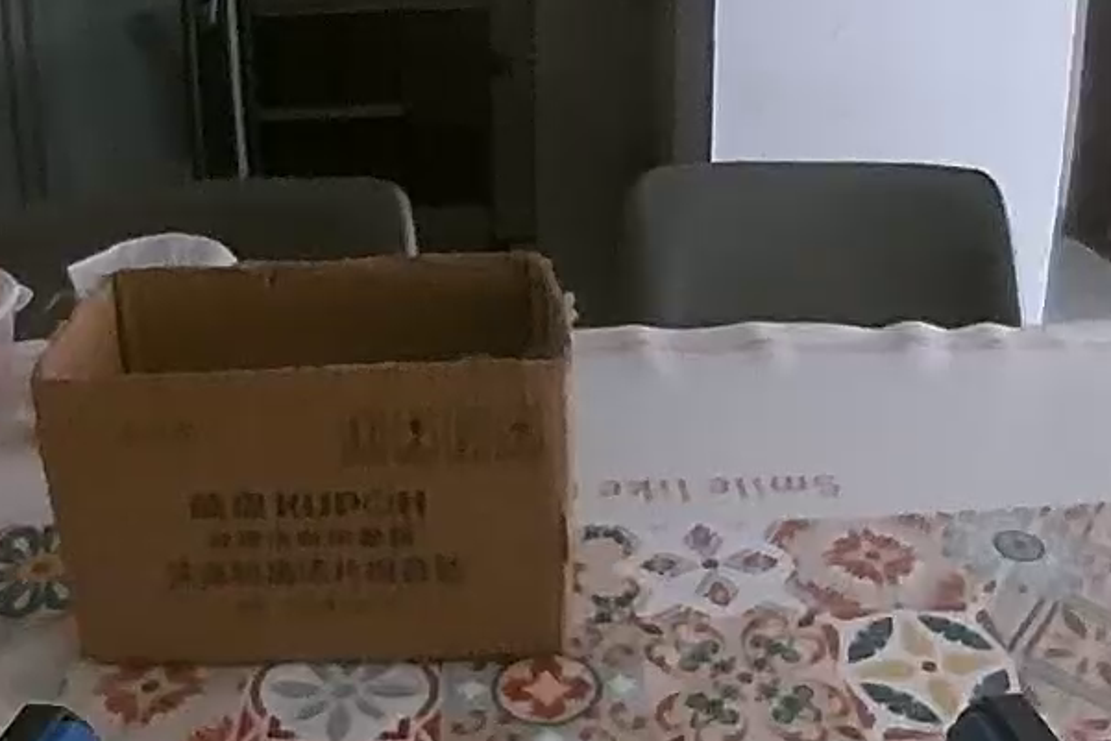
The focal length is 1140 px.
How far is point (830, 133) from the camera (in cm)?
167.4
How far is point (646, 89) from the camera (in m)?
1.86
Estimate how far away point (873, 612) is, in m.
0.55
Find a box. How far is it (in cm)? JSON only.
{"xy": [291, 462], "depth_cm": 47.0}
